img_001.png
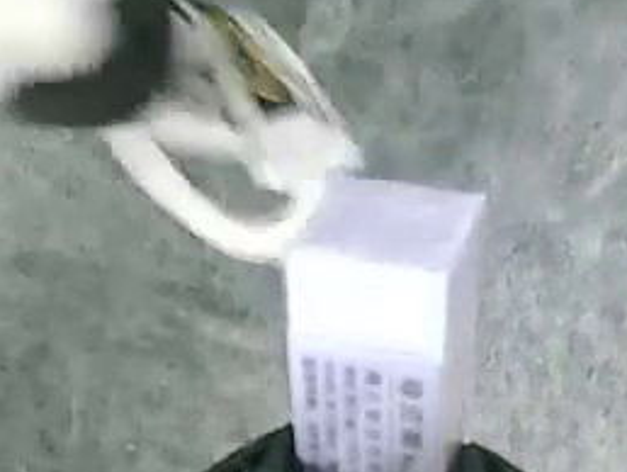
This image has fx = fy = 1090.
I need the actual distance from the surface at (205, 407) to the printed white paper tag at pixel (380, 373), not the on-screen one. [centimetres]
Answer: I get 14 centimetres.
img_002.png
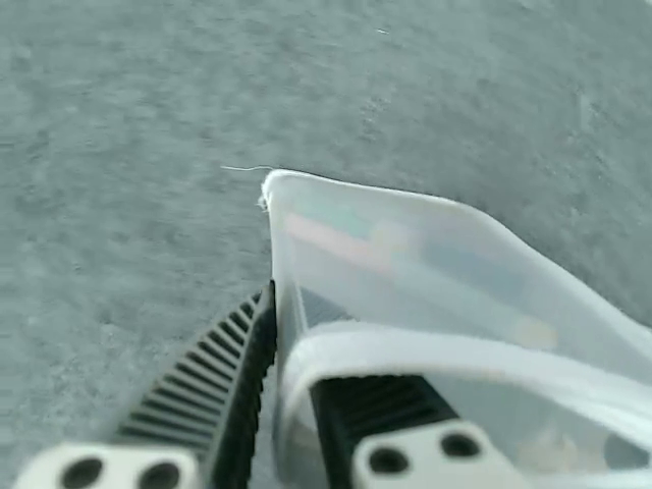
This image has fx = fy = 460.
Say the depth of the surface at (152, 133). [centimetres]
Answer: It's roughly 30 centimetres from the lens.
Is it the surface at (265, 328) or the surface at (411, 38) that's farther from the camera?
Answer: The surface at (411, 38), it's more distant.
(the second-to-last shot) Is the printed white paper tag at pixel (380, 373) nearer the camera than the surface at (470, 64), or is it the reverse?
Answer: The closer one is the printed white paper tag at pixel (380, 373).
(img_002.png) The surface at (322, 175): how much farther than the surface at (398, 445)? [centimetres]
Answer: The gap is 24 centimetres.
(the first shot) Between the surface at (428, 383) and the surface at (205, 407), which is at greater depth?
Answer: The surface at (205, 407).
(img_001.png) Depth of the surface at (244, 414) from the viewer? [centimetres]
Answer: Somewhere near 25 centimetres.
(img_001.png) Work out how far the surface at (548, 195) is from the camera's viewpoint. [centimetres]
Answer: 23 centimetres or so.
